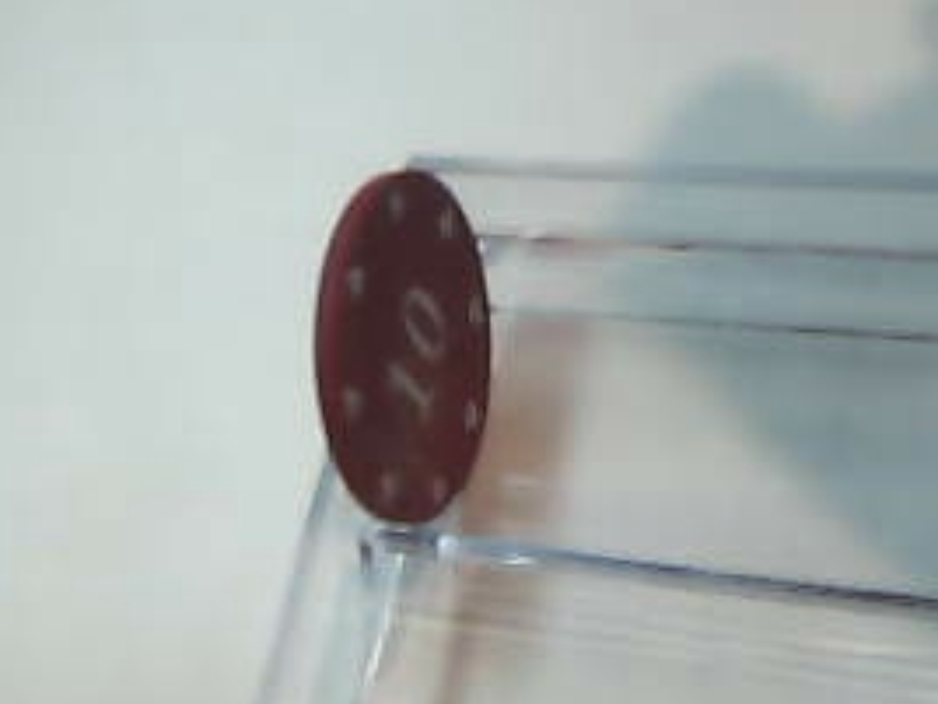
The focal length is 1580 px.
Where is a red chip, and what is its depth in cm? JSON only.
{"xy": [404, 278], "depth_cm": 16.9}
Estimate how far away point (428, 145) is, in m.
0.211
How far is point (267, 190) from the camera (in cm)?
21.6
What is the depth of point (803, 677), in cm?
16.9
